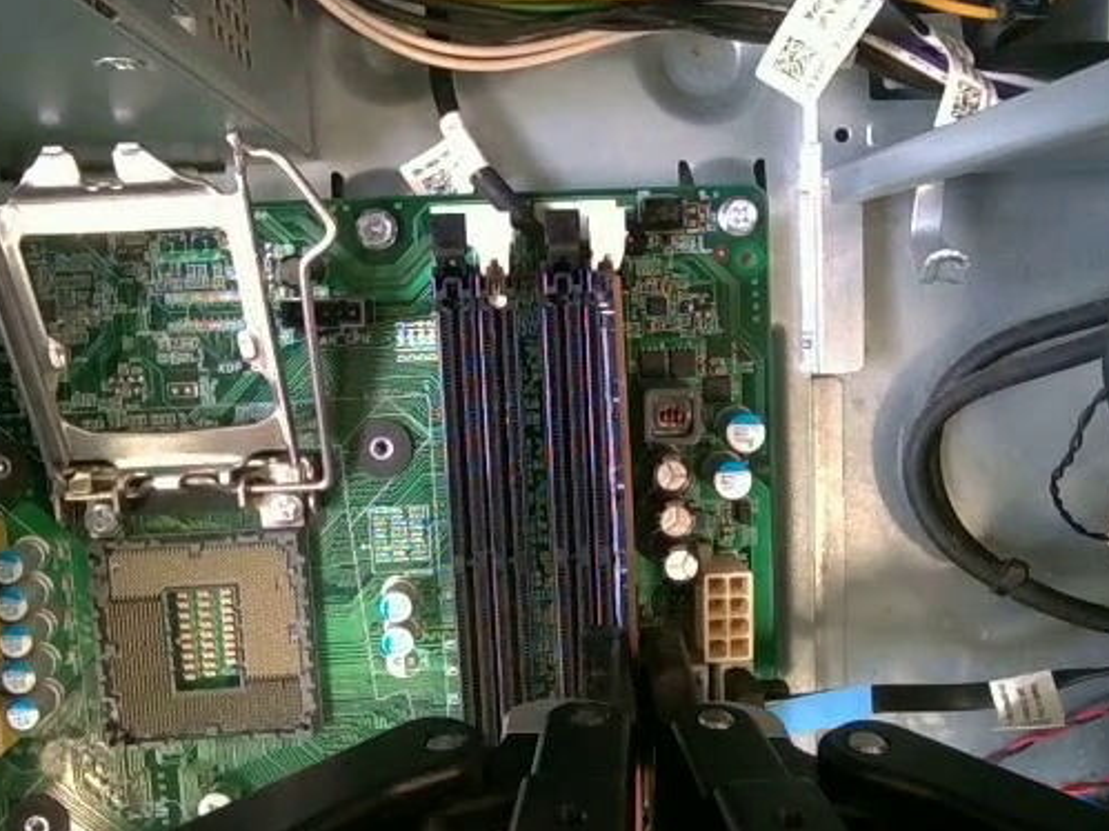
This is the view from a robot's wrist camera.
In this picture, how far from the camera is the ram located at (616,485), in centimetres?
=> 16.8 cm
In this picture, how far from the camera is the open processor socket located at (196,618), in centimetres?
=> 17.7 cm
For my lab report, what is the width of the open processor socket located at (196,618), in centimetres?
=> 4.1 cm
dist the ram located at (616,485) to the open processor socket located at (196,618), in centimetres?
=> 9.0 cm
